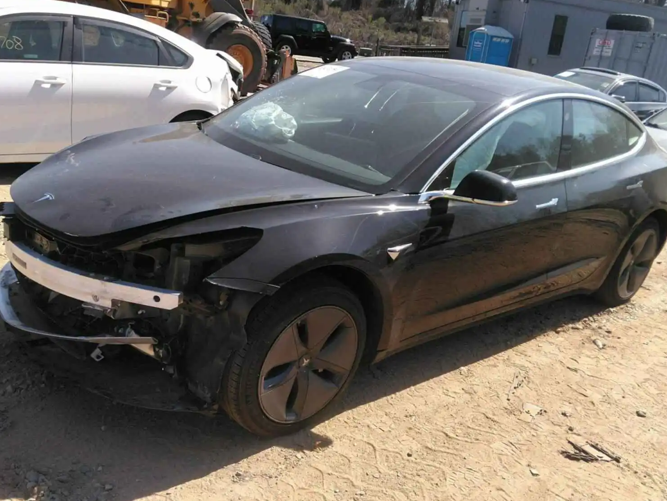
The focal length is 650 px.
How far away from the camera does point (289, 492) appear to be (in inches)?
108

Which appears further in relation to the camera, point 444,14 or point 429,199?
point 444,14

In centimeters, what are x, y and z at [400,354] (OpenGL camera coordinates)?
(41, -63, -397)

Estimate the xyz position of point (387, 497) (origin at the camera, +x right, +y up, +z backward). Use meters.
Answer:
(0.23, -1.06, -2.79)

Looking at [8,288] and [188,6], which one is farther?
[188,6]

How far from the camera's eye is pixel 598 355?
4.36m

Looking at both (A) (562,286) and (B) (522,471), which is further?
(A) (562,286)

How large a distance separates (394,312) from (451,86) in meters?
1.45

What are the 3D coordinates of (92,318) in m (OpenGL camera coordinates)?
(-1.03, -0.29, -2.78)

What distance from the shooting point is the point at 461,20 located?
25.6 meters

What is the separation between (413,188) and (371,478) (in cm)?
137

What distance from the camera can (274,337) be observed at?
8.84 feet

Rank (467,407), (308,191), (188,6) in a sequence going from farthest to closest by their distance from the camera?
(188,6), (467,407), (308,191)

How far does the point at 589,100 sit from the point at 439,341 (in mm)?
1872

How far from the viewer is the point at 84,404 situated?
10.1 feet

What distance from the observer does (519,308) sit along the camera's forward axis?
4068 millimetres

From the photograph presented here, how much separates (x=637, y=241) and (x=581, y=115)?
1214 mm

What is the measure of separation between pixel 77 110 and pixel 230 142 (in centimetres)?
320

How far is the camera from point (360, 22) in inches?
1980

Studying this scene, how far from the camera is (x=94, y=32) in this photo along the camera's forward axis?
6245 mm

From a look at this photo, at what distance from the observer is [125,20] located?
21.3 ft

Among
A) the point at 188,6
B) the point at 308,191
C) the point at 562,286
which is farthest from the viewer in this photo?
the point at 188,6

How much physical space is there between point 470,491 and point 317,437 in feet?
2.40
